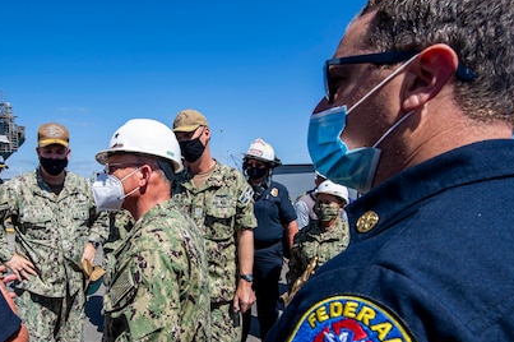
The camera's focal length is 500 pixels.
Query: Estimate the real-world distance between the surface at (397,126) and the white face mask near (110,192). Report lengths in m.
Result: Around 0.791 meters, point to point.
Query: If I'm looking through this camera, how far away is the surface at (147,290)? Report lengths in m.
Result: I'd say 0.985 meters.
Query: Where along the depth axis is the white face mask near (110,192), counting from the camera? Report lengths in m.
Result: Roughly 1.261 meters.
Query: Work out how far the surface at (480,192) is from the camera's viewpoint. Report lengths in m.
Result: Somewhere near 0.537 meters.
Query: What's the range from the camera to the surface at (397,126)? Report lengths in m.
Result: I'd say 0.620 meters.
